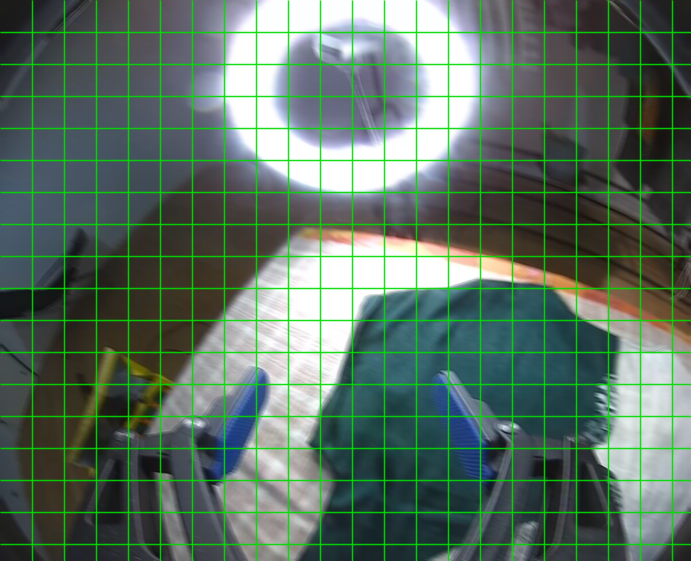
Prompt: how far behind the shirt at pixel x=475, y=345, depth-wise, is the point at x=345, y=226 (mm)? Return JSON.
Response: {"estimate_mm": 665}

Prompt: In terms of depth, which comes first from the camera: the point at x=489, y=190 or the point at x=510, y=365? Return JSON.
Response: {"estimate": "point at x=510, y=365"}

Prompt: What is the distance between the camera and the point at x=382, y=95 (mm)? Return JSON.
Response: {"estimate_mm": 215}

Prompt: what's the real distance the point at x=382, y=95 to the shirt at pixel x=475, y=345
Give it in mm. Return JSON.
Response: {"estimate_mm": 269}

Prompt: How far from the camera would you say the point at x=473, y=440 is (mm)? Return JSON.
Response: {"estimate_mm": 72}

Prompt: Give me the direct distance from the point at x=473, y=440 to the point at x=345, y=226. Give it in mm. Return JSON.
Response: {"estimate_mm": 875}

